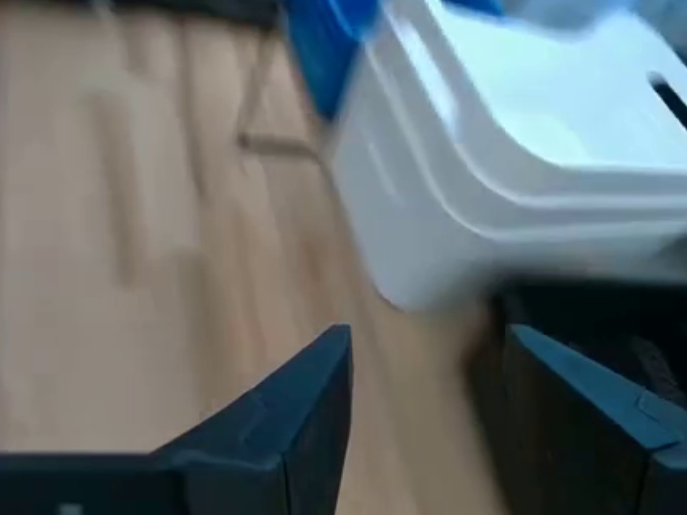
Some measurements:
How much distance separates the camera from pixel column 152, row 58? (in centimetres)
about 54.9 centimeters
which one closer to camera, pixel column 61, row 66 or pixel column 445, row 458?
pixel column 445, row 458
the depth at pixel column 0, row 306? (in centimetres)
about 35.8 centimeters
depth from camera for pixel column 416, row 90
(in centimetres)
about 22.6 centimeters
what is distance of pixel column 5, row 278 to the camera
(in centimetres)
about 36.9 centimeters
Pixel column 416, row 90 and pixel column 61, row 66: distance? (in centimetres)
about 41.4 centimeters
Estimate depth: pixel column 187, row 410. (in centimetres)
about 35.7 centimeters
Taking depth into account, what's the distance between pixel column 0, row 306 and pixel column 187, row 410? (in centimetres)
about 13.9 centimeters
